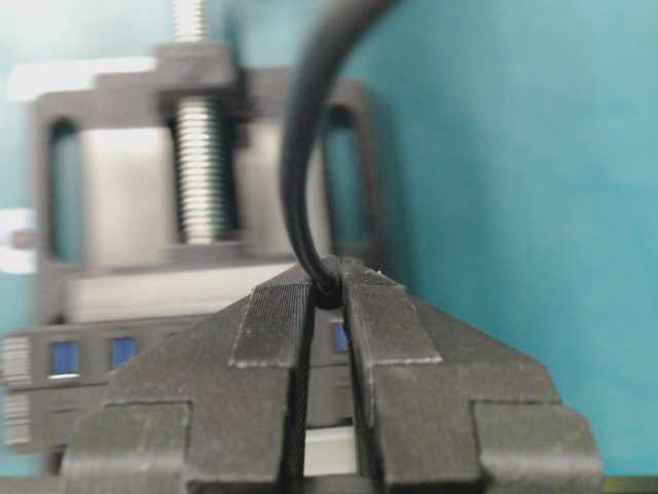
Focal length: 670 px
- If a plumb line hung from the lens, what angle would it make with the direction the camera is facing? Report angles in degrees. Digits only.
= 12
